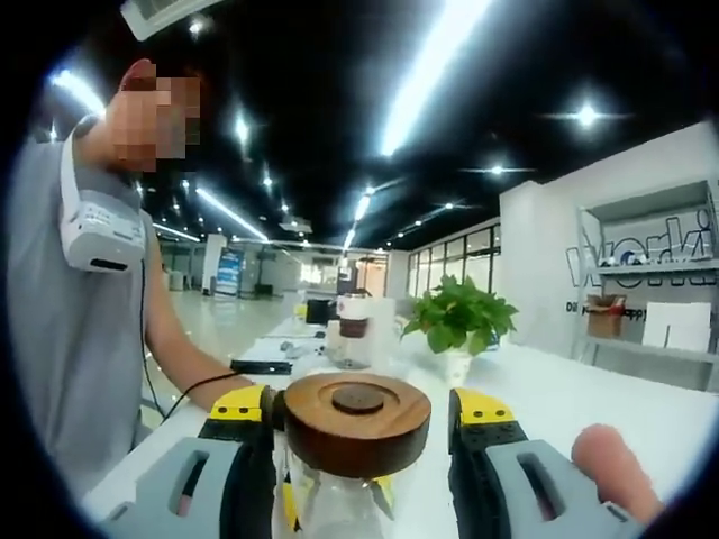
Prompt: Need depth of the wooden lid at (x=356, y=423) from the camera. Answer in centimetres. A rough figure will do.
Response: about 8 cm

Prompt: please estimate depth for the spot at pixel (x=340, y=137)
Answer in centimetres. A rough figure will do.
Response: about 253 cm

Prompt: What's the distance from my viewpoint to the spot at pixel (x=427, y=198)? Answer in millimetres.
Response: about 3981 mm

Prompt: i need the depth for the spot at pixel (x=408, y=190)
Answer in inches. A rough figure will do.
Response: about 149 in

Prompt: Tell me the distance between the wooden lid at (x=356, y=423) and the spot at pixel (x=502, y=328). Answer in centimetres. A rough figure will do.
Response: about 71 cm

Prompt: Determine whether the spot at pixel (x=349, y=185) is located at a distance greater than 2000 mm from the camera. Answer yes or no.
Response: yes

